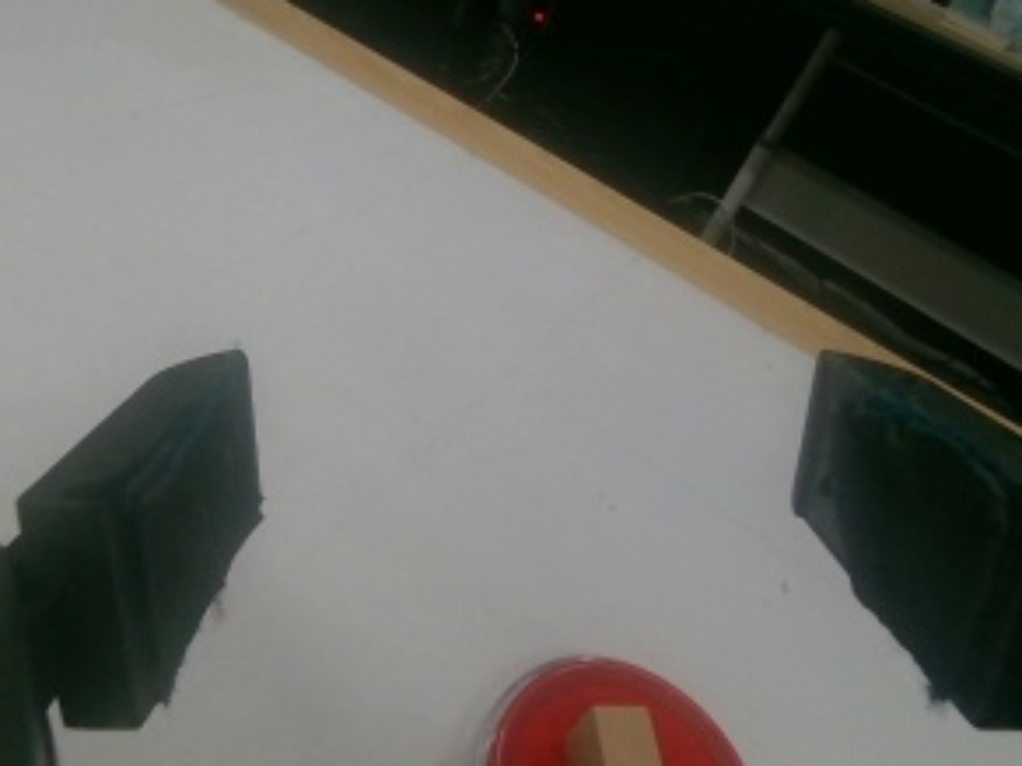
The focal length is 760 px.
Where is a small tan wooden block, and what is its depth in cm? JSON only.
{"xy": [610, 750], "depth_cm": 17.6}
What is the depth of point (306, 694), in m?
0.20
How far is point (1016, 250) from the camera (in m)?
1.36
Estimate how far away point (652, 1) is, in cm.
161.5
